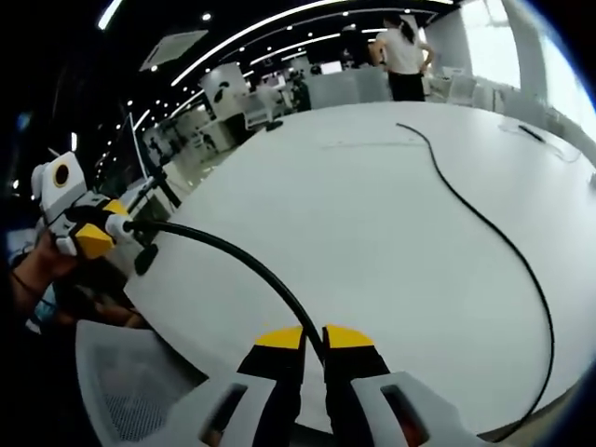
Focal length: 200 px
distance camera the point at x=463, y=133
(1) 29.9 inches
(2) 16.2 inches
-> 2
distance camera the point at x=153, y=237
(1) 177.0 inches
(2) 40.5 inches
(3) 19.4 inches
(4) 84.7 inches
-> 3
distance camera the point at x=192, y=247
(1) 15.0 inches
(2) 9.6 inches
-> 1
